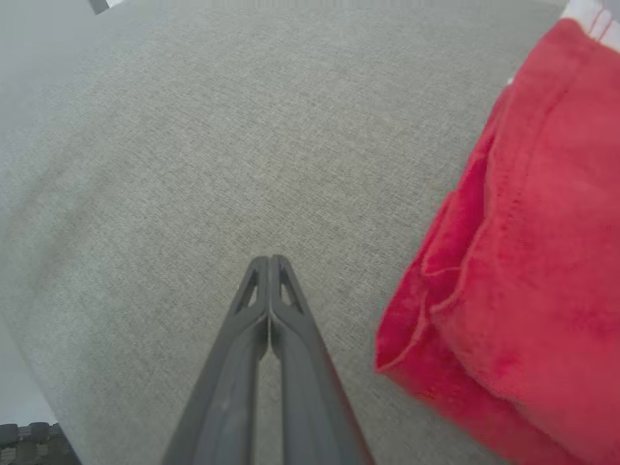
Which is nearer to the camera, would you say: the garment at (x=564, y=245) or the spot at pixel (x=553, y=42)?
the garment at (x=564, y=245)

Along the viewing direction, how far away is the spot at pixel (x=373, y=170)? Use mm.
approximately 171 mm

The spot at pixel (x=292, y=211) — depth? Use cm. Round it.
approximately 16 cm

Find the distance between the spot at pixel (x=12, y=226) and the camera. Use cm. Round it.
approximately 20 cm

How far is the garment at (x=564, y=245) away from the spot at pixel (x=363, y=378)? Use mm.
approximately 79 mm

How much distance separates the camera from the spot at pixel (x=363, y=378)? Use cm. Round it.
approximately 12 cm

